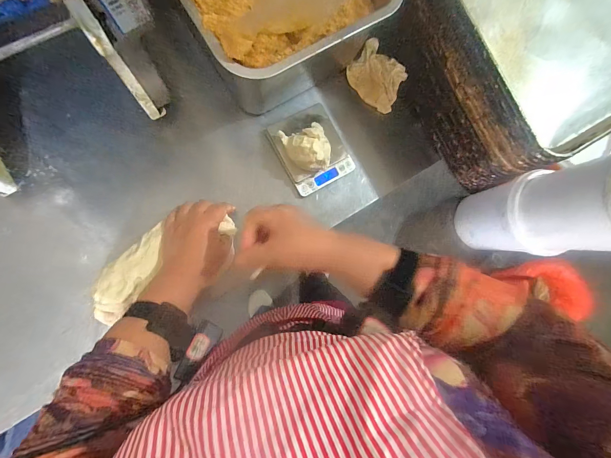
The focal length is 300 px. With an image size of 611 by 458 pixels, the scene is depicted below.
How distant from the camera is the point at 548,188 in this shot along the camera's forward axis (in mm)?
938

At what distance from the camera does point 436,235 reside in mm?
1409

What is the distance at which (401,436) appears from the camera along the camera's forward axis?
0.167 metres

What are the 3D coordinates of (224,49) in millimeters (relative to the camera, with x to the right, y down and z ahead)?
(-88, -196, 328)

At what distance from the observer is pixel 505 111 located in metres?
0.369

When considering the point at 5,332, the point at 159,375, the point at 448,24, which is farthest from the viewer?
the point at 5,332

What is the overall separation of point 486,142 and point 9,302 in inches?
27.96

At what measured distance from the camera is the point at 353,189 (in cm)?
50.1

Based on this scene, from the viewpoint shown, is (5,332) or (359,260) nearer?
(359,260)

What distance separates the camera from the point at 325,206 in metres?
0.493

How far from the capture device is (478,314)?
0.882 ft

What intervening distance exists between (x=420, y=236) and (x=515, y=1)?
1.091 metres

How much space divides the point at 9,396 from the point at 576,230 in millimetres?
1299

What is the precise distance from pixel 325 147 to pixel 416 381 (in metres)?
0.337

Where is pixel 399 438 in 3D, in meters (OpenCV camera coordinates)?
(0.052, 0.116, 0.166)

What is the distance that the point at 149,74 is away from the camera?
15.37 inches

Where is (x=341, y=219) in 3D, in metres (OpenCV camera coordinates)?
(0.060, -0.016, 0.500)

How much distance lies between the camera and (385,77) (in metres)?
0.485

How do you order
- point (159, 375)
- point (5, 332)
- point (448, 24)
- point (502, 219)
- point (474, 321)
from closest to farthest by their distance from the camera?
point (474, 321)
point (159, 375)
point (448, 24)
point (5, 332)
point (502, 219)

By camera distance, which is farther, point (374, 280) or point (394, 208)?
point (394, 208)

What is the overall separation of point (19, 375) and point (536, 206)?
4.338 ft

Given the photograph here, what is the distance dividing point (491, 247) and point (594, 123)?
0.907m

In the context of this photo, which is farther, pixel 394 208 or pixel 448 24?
pixel 394 208
